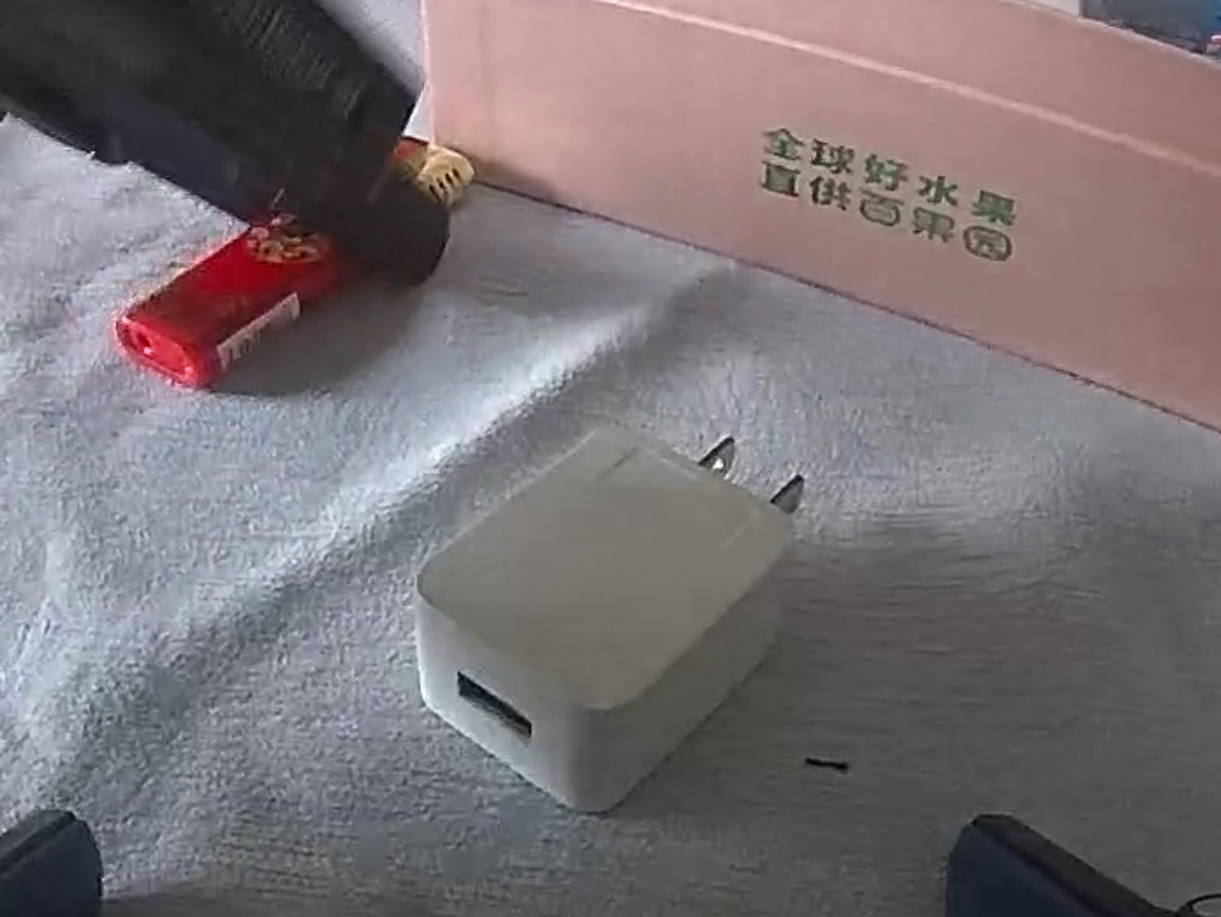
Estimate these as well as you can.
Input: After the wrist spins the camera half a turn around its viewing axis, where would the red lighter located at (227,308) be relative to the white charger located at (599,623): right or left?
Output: Right
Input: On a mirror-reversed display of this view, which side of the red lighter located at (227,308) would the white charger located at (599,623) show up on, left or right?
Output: Left
